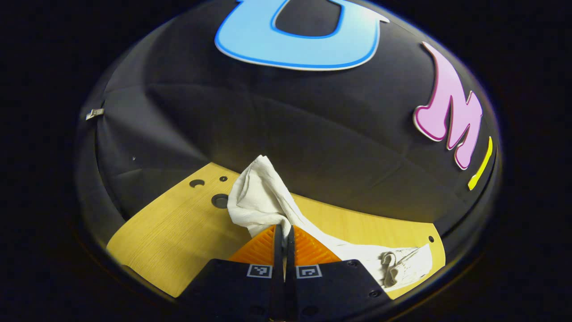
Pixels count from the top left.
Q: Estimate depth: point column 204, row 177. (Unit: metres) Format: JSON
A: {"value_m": 0.379}
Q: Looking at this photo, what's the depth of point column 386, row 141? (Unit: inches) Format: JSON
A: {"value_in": 8.5}
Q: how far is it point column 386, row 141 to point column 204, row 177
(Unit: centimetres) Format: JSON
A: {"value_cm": 46.9}
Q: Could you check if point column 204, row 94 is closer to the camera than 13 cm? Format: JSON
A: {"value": false}
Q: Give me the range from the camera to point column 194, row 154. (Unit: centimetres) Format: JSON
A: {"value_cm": 40.7}
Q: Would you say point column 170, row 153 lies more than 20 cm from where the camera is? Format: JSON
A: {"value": true}
